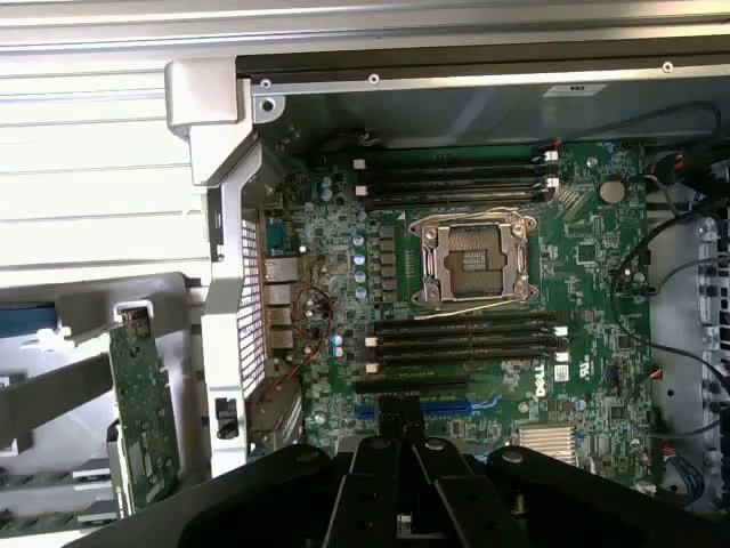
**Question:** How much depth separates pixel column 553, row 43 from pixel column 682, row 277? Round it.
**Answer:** 14 cm

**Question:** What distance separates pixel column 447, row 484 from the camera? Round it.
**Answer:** 9 cm

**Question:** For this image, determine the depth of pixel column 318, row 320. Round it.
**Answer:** 36 cm

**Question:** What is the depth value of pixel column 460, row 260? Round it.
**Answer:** 36 cm

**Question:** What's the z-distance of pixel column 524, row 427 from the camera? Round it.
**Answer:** 36 cm

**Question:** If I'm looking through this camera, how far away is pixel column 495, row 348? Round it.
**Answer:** 36 cm

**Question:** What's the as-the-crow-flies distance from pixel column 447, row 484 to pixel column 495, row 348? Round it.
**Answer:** 28 cm

